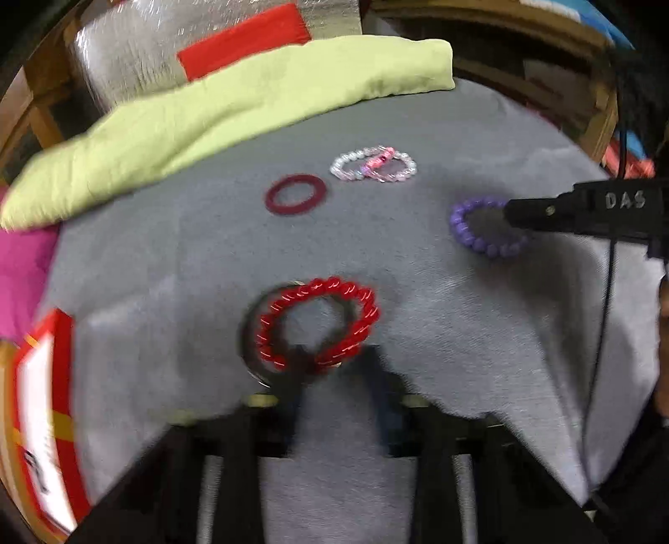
Pixel [429, 146] is at a depth of 23 cm.
The range offset of pixel [401, 198] beyond pixel [215, 341] is 4 cm.
Pixel [546, 361] has a depth from the camera of 11 cm.
Measured in 3D, the distance from pixel [546, 361] to pixel [298, 186] is 23 cm.
Taking depth into account, pixel [524, 182] and pixel [401, 198] are 14 cm apart.
Between pixel [214, 391] and pixel [524, 182], the greater distance from the camera belongs to pixel [524, 182].
Seen from the camera, pixel [298, 186] lies at a depth of 21 cm.
